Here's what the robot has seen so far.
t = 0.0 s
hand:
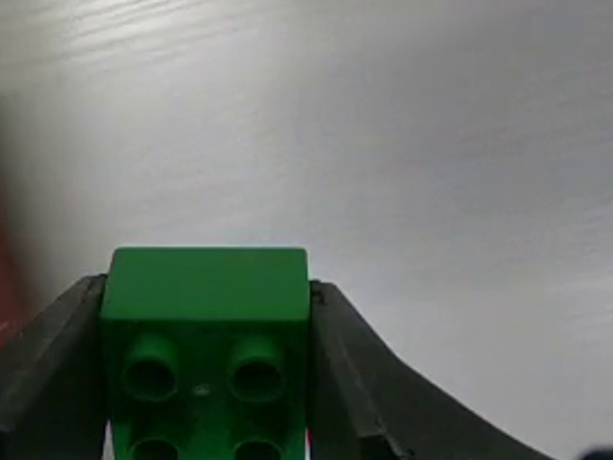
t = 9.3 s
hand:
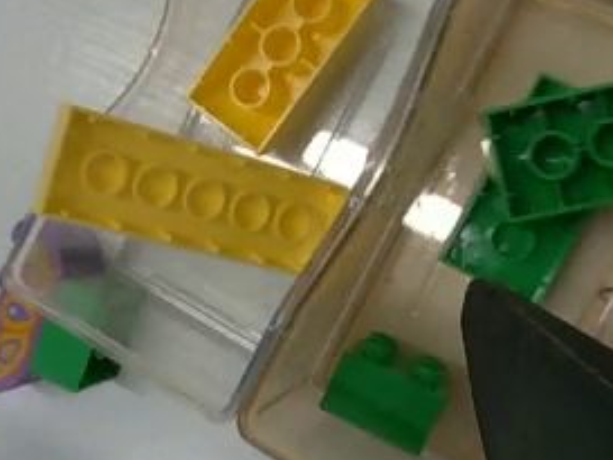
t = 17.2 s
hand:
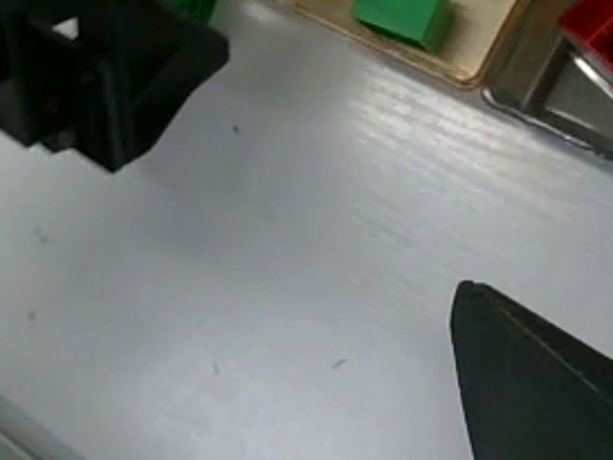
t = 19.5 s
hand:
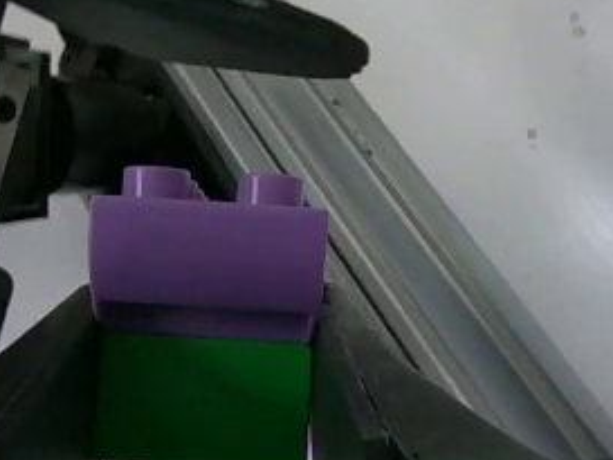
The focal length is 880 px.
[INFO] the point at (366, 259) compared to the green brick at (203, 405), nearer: The green brick at (203, 405).
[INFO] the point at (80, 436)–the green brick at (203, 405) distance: 1.8 cm.
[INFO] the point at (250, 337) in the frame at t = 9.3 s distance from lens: 29.8 cm.
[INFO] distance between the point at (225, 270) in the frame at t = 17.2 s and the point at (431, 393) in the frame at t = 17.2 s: 10.5 cm.
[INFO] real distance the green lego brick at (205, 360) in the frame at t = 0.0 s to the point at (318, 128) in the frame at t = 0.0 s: 11.6 cm.
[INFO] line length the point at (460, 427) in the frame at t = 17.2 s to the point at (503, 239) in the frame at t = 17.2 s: 7.8 cm.
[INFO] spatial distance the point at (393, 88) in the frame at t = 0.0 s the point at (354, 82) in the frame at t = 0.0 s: 1.1 cm.
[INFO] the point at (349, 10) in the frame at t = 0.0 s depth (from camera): 22.3 cm.
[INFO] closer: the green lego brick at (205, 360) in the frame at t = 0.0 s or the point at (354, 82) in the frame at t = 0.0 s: The green lego brick at (205, 360) in the frame at t = 0.0 s.
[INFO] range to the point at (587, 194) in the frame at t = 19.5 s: 30.5 cm.
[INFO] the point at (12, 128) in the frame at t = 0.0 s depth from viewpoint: 24.0 cm.
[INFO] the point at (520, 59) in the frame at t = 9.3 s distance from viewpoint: 27.7 cm.
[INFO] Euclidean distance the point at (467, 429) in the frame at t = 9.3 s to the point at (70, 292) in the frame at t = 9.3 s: 12.9 cm.
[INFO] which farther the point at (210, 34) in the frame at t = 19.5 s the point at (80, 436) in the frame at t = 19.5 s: The point at (210, 34) in the frame at t = 19.5 s.
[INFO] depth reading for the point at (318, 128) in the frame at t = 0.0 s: 23.5 cm.
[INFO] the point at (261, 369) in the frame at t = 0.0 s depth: 13.1 cm.
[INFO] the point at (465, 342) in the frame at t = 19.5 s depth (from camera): 34.8 cm.
